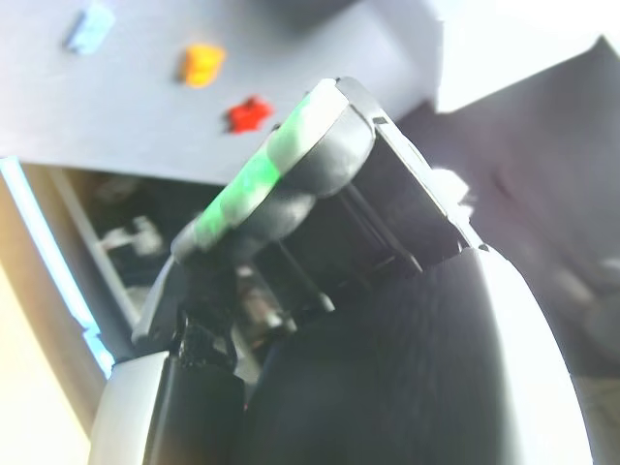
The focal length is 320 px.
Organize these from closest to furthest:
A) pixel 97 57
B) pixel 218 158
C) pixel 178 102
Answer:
pixel 97 57 → pixel 178 102 → pixel 218 158

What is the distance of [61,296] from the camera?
0.467 meters

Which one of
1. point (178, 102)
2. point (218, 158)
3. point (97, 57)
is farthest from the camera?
point (218, 158)

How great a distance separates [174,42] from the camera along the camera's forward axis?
0.282 meters

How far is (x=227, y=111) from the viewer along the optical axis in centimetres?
41.1

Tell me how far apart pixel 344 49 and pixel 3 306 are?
22.25 inches

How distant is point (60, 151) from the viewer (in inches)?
12.49

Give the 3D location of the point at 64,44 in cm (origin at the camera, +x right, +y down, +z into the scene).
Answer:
(-20.0, -15.2, 23.1)

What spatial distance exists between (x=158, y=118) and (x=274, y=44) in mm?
153

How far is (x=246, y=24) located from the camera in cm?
30.7

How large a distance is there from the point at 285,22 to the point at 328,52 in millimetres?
96

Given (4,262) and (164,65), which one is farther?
(4,262)

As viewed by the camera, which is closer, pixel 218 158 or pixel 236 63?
pixel 236 63

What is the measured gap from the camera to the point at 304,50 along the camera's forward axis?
387 mm

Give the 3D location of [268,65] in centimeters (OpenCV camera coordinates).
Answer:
(-7.4, -21.5, 37.7)

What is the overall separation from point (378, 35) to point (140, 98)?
0.315m

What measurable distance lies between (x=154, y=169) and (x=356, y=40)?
32.2 centimetres

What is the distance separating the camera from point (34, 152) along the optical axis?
300 mm

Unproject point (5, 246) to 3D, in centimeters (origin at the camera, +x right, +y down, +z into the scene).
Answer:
(-46.6, -0.1, 44.4)

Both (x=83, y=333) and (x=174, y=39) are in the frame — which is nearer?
(x=174, y=39)

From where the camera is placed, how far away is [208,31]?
0.291 metres

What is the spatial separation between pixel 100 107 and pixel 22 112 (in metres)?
0.060

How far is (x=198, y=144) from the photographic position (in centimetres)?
43.8
